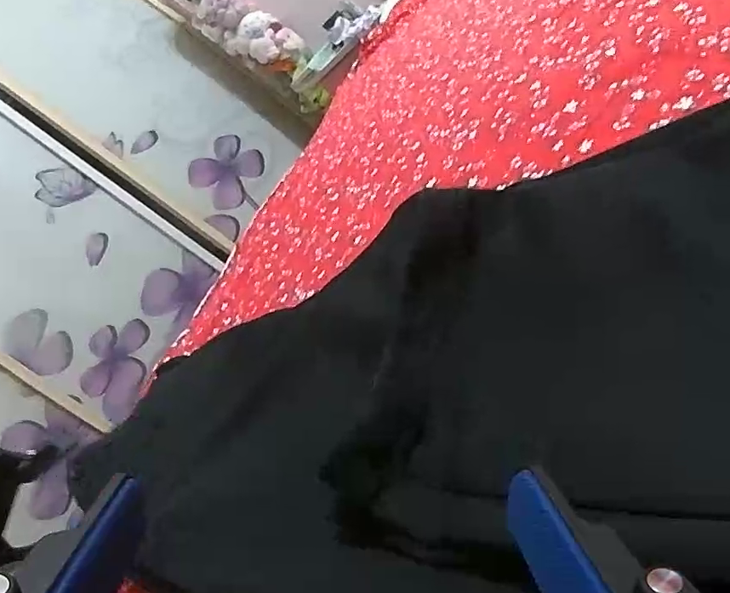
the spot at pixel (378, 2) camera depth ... 5.9 feet
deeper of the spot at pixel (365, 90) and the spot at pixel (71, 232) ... the spot at pixel (71, 232)
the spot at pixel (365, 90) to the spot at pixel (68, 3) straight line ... 5.7 feet
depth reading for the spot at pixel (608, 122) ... 0.9 feet
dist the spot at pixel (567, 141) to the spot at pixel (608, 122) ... 0.1 feet
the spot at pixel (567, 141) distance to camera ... 0.9 feet
